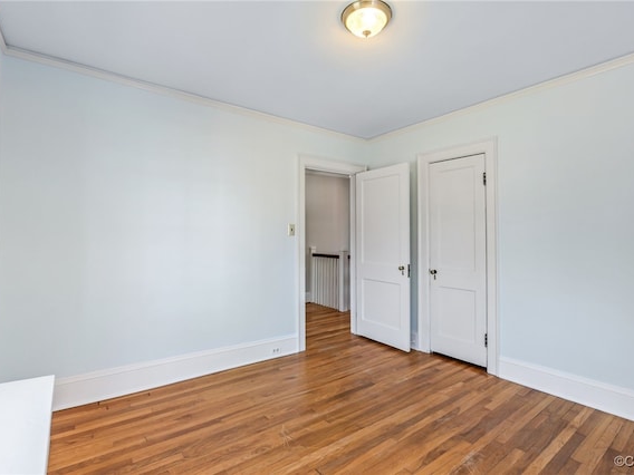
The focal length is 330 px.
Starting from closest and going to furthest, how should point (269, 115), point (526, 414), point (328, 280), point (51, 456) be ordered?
1. point (51, 456)
2. point (526, 414)
3. point (269, 115)
4. point (328, 280)

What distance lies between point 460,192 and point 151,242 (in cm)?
291

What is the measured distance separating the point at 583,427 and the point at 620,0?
2582mm

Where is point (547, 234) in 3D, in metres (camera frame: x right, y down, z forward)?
(1.89, -0.02, 2.60)

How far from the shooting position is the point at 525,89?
107 inches

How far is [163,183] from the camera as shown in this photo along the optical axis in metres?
2.83

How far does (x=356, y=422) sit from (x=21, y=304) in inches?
96.0

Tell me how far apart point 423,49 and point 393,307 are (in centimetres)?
258

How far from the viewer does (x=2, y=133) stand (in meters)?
2.25

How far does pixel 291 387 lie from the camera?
2.76 metres

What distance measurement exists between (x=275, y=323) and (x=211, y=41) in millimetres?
2568

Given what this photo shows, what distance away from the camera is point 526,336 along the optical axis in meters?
2.74

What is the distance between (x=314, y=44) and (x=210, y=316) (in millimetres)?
2402

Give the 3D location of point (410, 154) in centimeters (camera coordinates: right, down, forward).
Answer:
(108, -96, 372)

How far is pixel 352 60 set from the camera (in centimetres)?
235

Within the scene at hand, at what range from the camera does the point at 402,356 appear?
3.45 metres

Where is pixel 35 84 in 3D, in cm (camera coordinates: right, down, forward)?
(-198, -108, 235)

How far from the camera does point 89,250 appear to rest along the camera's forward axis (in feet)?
8.28

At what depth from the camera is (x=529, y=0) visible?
1.72 metres

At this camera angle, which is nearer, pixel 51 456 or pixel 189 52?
pixel 51 456

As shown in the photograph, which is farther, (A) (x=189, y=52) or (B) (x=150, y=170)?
(B) (x=150, y=170)

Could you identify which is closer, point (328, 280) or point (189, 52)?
point (189, 52)

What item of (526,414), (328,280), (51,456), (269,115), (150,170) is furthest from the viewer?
(328,280)
